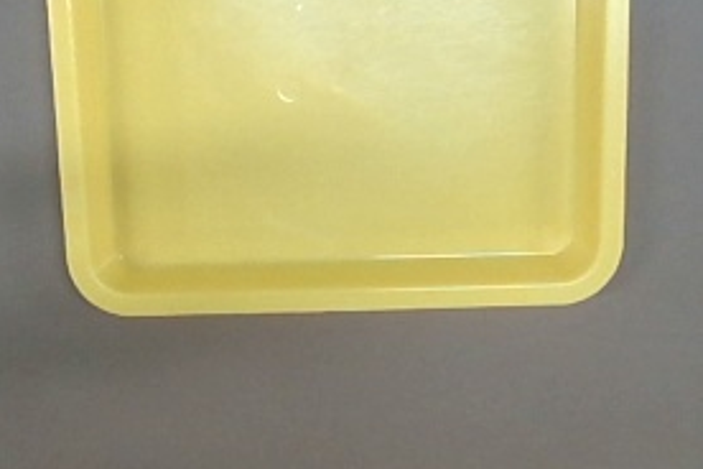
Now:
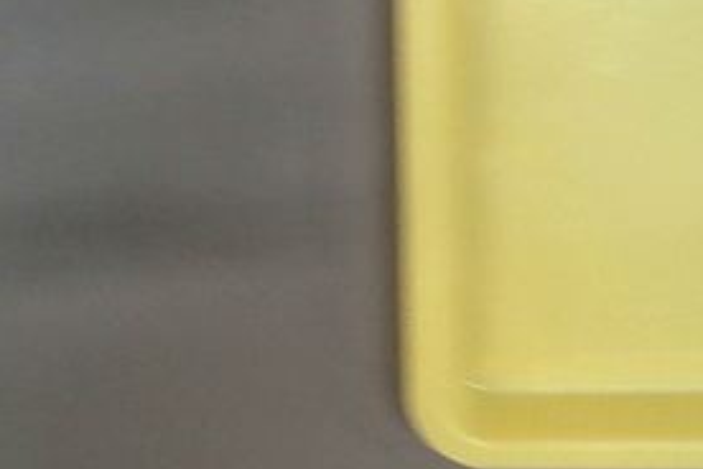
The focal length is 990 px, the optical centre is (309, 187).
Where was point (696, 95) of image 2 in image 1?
[263, 44]
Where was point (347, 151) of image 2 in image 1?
[26, 85]
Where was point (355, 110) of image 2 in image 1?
[30, 55]
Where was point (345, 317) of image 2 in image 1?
[29, 210]
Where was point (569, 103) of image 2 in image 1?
[177, 49]
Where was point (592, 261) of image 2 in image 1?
[203, 165]
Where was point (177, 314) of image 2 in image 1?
out of view
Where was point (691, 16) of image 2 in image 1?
out of view
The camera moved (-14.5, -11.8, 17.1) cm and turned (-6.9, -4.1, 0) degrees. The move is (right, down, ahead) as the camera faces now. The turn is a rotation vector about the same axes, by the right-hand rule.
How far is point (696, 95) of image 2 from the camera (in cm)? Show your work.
Same point in image 1: (263, 44)
Lens distortion: small
Corrected for the turn = (263, 44) rotated by (6.9, 4.1, 0) degrees = (334, -80)
Disparity in x = 334 - 696 = -362 px
Pixels from centre = 334 - 309 = 25 px
Depth = (focal length · move right - pixels from centre · move ahead) / disparity = (990 · (-14.5) - 25 · 17.1) / (-362) = (-14355 - 427.5) / (-362) = -14782.5 / (-362) = 40.8 cm
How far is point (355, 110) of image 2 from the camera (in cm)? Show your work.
Same point in image 1: (30, 55)
Lens distortion: small
Corrected for the turn = (30, 55) rotated by (6.9, 4.1, 0) degrees = (100, -66)
Disparity in x = 100 - 355 = -255 px
Pixels from centre = 100 - 309 = -209 px
Depth = (focal length · move right - pixels from centre · move ahead) / disparity = (990 · (-14.5) - (-209) · 17.1) / (-255) = (-14355 - (-3573.9)) / (-255) = -10781.1 / (-255) = 42.3 cm
